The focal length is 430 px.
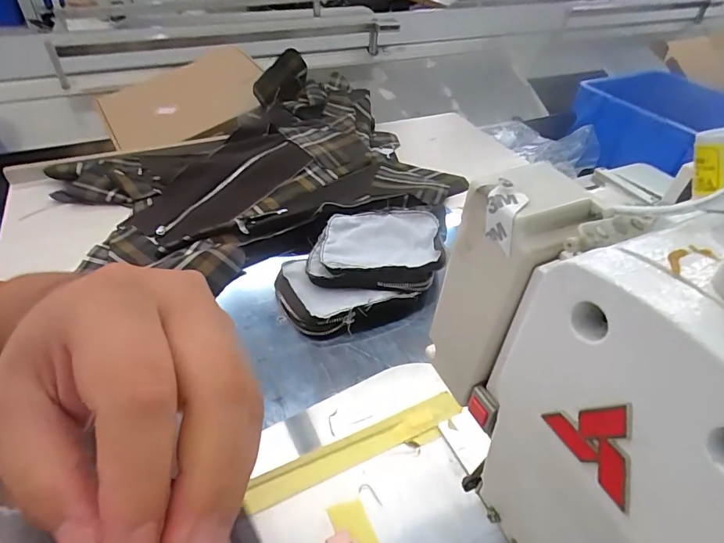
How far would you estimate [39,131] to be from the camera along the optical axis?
37.92 inches

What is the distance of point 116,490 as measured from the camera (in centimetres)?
11.6

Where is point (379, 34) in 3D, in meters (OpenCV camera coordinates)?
(0.048, -0.647, 1.185)

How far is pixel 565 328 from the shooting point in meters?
0.156

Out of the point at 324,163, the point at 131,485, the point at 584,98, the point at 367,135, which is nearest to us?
the point at 131,485

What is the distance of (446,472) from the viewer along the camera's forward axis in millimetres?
347

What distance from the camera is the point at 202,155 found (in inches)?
26.20

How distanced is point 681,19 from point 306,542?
2050 mm

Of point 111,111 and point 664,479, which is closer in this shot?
point 664,479

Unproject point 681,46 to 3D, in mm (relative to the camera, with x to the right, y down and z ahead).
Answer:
(970, -683, 1321)

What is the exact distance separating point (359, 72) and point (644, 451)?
1.211 meters

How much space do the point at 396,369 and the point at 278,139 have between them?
445mm

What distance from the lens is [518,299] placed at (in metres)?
0.187

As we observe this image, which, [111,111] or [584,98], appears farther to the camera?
[584,98]

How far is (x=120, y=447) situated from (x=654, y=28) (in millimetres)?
2060

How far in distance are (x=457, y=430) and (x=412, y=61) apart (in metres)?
1.130

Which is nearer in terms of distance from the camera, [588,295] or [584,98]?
[588,295]

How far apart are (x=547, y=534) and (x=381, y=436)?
0.175 m

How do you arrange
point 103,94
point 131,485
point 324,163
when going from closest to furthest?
point 131,485, point 324,163, point 103,94

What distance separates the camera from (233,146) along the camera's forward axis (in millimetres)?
670

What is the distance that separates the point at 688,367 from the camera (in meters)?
0.120

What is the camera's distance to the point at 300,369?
415 mm

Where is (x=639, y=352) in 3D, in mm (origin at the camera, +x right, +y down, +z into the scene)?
(85, 25, 133)
